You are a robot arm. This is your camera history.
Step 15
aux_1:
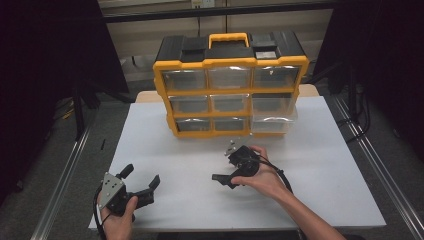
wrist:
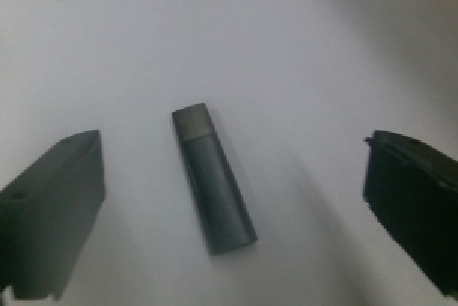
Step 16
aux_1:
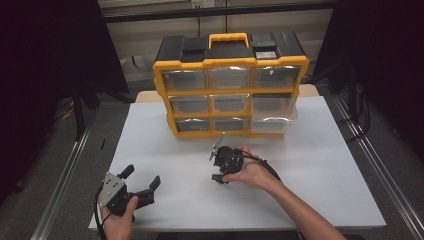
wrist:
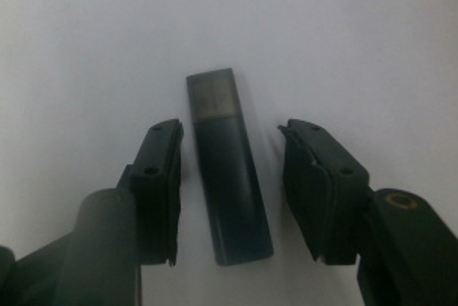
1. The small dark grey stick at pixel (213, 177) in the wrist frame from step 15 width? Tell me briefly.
Just about 0.017 m.
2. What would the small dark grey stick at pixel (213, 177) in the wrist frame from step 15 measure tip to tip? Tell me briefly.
Around 0.061 m, longest side.
